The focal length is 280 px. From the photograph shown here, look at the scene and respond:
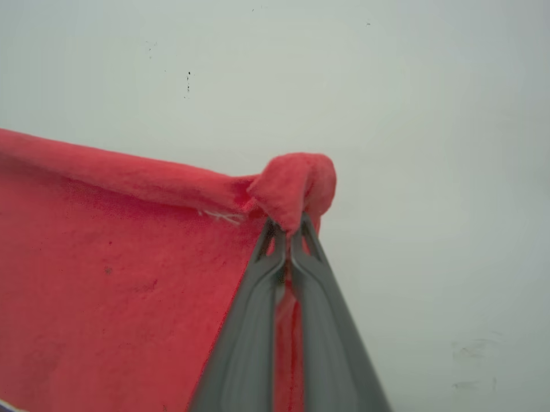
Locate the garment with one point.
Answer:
(91, 252)

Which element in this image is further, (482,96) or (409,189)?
(409,189)

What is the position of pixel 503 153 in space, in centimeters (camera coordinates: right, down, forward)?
(36.8, -8.4, 43.2)

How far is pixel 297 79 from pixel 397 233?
0.325 m

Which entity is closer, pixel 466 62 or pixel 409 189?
pixel 466 62

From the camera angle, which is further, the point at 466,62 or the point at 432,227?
the point at 432,227

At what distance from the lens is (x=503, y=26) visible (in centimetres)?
38.3

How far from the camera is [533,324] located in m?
0.496

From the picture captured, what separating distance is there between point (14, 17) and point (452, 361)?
3.583 feet

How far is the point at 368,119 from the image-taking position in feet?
1.488

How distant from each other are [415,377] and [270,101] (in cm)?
63.0

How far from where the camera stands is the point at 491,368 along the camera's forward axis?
1.762ft

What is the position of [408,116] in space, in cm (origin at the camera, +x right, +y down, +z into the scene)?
(21.2, -14.2, 43.6)

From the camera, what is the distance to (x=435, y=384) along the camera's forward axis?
0.574 metres

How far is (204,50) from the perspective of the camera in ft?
1.541

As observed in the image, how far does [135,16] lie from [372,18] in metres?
0.394

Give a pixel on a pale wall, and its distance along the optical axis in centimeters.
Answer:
(492, 172), 45.2 centimeters

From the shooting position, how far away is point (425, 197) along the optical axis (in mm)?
485

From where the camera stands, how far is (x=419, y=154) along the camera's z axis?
0.459 meters
